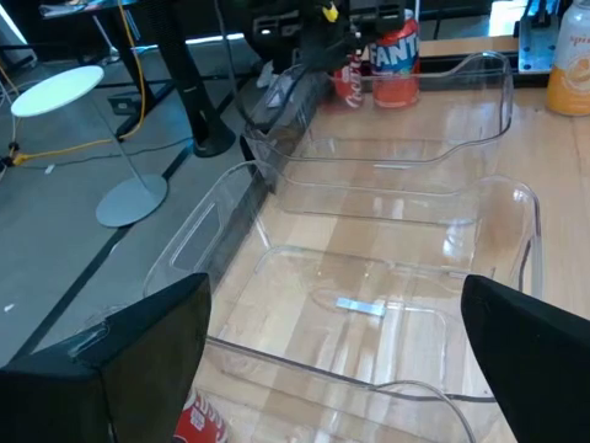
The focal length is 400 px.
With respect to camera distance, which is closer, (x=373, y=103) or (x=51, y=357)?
(x=51, y=357)

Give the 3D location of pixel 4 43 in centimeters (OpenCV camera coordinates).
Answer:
(-301.2, -184.0, 403.7)

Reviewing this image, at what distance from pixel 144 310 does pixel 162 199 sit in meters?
2.050

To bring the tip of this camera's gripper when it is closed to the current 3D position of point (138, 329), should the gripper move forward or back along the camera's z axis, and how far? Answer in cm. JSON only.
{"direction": "back", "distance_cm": 3.7}

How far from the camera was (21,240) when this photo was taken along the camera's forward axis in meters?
2.074

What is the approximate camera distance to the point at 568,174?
1.389ft

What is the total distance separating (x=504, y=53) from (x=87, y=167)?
246.8cm

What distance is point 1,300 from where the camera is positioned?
69.54 inches

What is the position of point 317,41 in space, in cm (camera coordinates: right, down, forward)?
(2.5, -19.8, 44.0)

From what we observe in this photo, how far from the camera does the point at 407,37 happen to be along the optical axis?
50.8 cm

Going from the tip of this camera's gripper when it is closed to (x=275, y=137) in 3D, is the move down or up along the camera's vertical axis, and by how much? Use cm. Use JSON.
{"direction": "up", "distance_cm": 12.2}

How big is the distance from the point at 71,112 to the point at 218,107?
56.77 inches

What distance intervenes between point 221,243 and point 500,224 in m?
0.278

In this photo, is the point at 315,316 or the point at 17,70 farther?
the point at 17,70

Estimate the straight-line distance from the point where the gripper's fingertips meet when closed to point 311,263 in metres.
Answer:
0.300

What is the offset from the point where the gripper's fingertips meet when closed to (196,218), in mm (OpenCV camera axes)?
(-93, -23, 231)

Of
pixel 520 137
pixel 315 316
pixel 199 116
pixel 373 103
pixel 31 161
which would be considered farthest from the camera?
pixel 31 161

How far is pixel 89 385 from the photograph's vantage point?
56mm

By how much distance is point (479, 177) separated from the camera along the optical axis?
0.448 meters

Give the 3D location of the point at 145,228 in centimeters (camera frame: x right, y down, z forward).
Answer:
(-72.1, 3.3, 190.2)

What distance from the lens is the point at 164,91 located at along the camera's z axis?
2970mm

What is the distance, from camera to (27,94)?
5.592 ft

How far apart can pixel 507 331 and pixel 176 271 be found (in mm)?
280

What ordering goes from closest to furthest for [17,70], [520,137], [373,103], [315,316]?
[315,316], [520,137], [373,103], [17,70]

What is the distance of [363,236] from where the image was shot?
16.56 inches

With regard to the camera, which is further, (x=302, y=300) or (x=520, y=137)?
(x=520, y=137)

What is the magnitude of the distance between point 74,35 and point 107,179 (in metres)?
2.152
